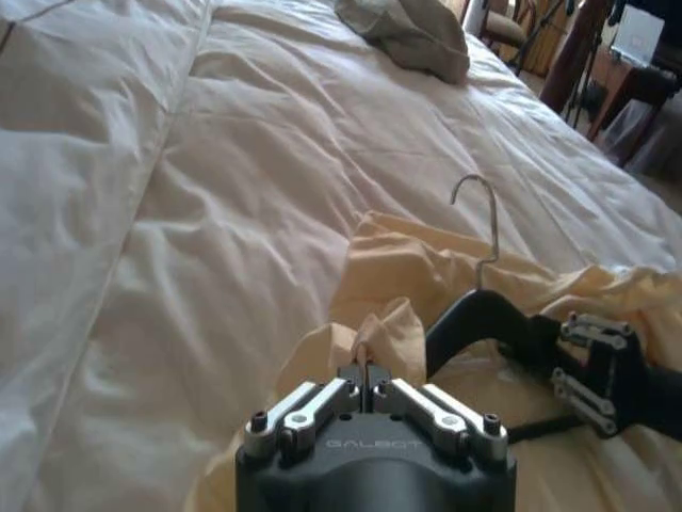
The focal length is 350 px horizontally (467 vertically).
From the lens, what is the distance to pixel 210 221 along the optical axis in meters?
0.397

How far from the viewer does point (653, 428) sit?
1.062 ft

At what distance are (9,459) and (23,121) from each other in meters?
0.275

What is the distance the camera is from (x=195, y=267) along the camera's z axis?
35.4 centimetres

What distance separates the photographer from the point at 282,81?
67.2cm

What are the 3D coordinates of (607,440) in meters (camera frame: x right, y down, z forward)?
(0.270, 0.139, 0.352)

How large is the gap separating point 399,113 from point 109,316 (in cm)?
59.5

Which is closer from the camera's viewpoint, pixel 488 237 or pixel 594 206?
pixel 488 237

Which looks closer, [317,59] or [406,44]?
[317,59]

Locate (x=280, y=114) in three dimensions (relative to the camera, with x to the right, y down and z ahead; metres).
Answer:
(-0.108, -0.181, 0.577)

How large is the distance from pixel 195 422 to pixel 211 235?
0.540ft

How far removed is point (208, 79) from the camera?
608 millimetres

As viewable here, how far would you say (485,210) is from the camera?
0.580 meters

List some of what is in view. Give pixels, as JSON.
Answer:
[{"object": "hanger", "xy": [480, 317]}]

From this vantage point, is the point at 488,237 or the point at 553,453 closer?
the point at 553,453

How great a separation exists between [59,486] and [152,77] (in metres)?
0.420

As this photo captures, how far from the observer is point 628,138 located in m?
3.233

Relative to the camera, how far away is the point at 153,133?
45.4 cm
